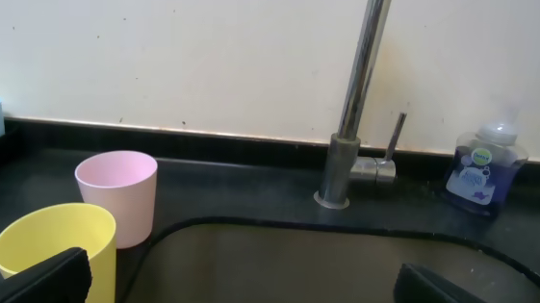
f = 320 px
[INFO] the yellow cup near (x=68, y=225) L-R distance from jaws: left by 14.6cm
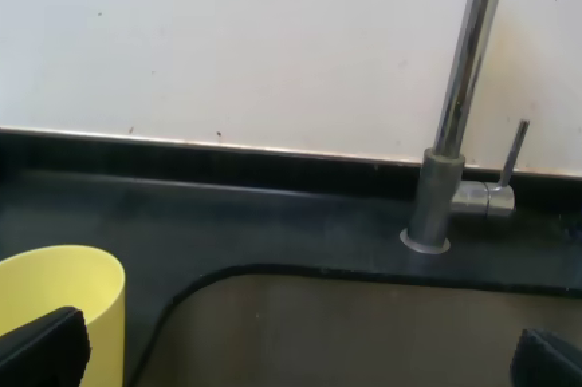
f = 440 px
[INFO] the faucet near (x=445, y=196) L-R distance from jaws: right by 12.2cm
